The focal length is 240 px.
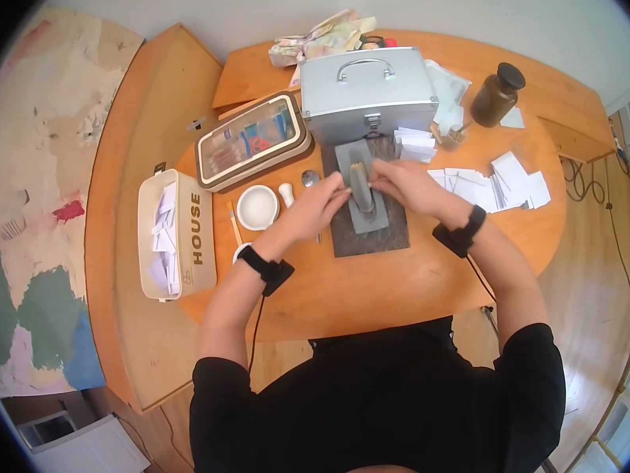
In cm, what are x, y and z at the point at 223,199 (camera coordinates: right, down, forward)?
(-23.4, -9.5, 58.6)

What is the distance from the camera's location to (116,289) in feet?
1.812

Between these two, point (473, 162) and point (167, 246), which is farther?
point (167, 246)

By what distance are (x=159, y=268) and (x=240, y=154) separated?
33.8cm

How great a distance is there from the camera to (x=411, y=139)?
1.349 feet

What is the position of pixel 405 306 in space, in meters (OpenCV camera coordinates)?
(0.191, 0.149, 0.473)

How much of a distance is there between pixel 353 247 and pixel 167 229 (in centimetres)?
42.2

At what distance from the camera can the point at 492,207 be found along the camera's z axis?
419mm

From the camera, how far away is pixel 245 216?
1.698 ft

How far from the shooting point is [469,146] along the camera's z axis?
0.439 m

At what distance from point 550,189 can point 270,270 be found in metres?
0.699

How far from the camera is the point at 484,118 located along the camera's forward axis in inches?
16.21

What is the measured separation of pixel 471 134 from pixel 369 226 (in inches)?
13.60

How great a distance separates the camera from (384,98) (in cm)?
34.3

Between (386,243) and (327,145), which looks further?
(327,145)

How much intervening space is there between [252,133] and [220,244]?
0.914ft

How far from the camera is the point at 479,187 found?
39.5cm

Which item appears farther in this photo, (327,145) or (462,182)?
(327,145)

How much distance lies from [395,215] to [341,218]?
0.105 m

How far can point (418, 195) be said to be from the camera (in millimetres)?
313

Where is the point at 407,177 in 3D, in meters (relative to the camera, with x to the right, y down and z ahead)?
(0.129, -0.083, 0.317)
